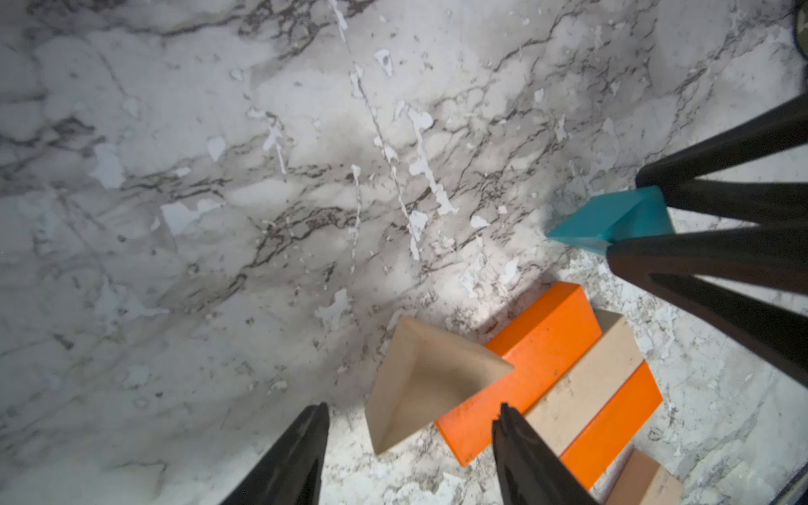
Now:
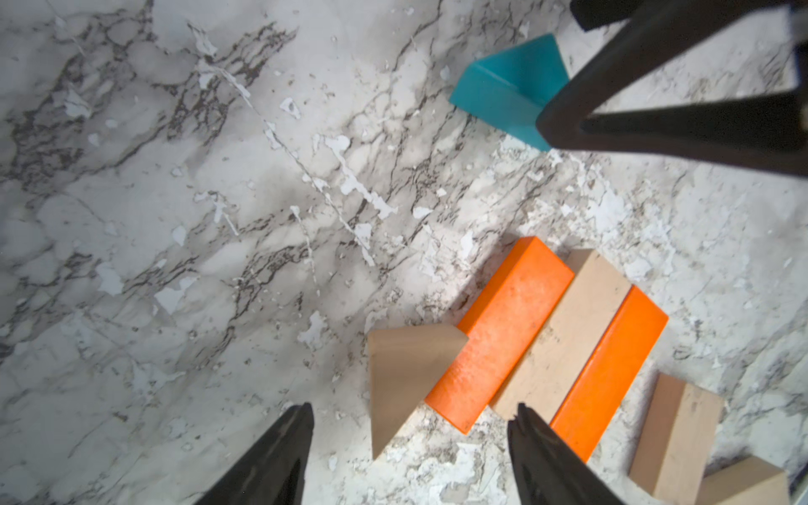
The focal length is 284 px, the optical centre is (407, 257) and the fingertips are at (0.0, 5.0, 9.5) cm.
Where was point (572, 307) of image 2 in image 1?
[591, 365]
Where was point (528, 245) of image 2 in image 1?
[572, 292]
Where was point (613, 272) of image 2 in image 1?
[632, 342]
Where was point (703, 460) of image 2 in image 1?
out of view
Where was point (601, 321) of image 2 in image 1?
[611, 386]
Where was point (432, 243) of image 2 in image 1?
[480, 257]
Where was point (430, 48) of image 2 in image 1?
[533, 65]
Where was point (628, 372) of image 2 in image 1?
[619, 442]
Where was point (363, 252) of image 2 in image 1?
[411, 242]
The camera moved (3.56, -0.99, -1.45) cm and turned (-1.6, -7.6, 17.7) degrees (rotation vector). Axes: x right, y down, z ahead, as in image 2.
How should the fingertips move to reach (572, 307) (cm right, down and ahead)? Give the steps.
Same point in image 1: (591, 365)
Lens distortion: small
Corrected for the turn = (591, 365) rotated by (1.6, 7.6, -17.7) degrees = (674, 294)
Disparity in x = 674 − 572 = 102 px
Pixels from centre = 674 − 407 = 267 px
Depth = (focal length × move right − pixels from centre × move ahead) ÷ disparity = (284 × 3.56 − 267 × (-1.45)) ÷ 102 = (1011.04 − (-387.15)) ÷ 102 = 1398.19 ÷ 102 = 13.7 cm
Right of the camera = (x − centre x) × depth ÷ focal length = (572 − 407) × 13.7 ÷ 284 = 8.0 cm
Down from the camera = (y − centre y) × depth ÷ focal length = (307 − 257) × 13.7 ÷ 284 = 2.4 cm
From the fingertips = (right, down, depth) − fingertips = (8.0, 2.4, 13.7) − (0.0, 5.0, 9.5) = (8.0, -2.6, 4.2) cm
Between the fingers? no
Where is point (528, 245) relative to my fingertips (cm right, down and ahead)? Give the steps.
Same point in image 1: (572, 292)
Lens distortion: small
Corrected for the turn = (572, 292) rotated by (1.6, 7.6, -17.7) degrees = (628, 224)
Disparity in x = 628 − 528 = 100 px
Pixels from centre = 628 − 407 = 221 px
Depth = (focal length × move right − pixels from centre × move ahead) ÷ disparity = (284 × 3.56 − 221 × (-1.45)) ÷ 100 = (1011.04 − (-320.45)) ÷ 100 = 1331.49 ÷ 100 = 13.3 cm
Right of the camera = (x − centre x) × depth ÷ focal length = (528 − 407) × 13.3 ÷ 284 = 5.7 cm
Down from the camera = (y − centre y) × depth ÷ focal length = (245 − 257) × 13.3 ÷ 284 = -0.6 cm
From the fingertips = (right, down, depth) − fingertips = (5.7, -0.6, 13.3) − (0.0, 5.0, 9.5) = (5.7, -5.6, 3.8) cm
Between the fingers? no
